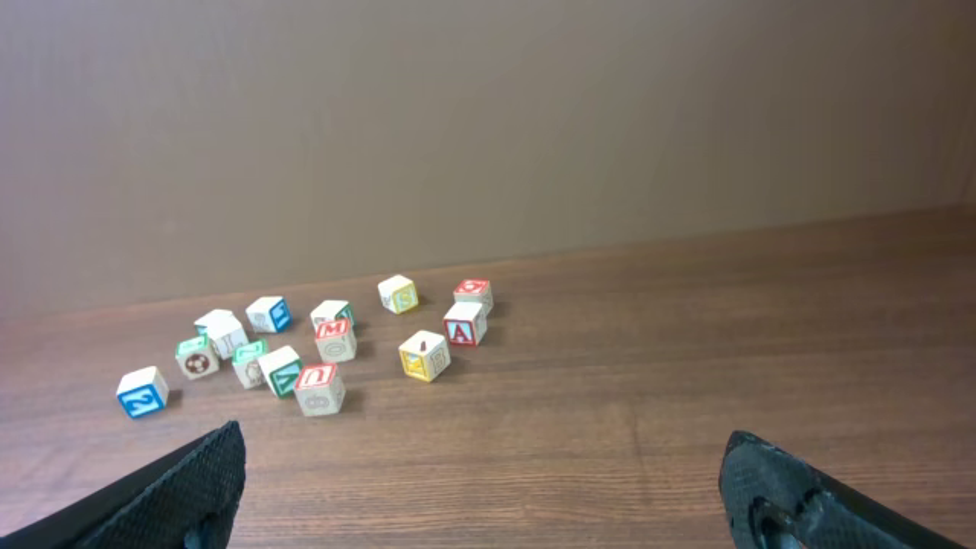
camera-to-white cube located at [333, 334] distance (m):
0.466
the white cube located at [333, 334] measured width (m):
0.033
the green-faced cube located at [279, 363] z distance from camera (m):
0.431
